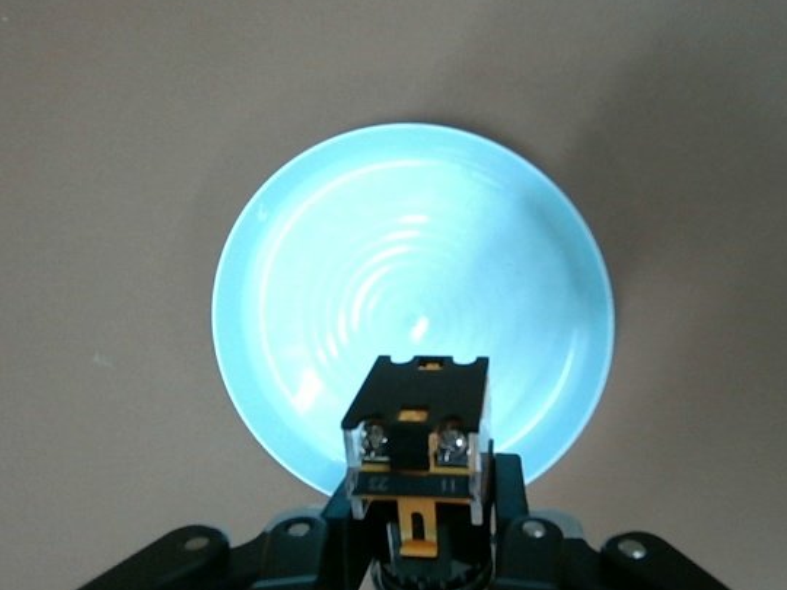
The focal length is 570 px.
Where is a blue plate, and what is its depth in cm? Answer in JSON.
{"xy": [405, 241], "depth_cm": 26.2}
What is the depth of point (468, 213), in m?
0.258
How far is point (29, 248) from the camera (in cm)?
27.9
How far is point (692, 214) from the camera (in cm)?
26.4
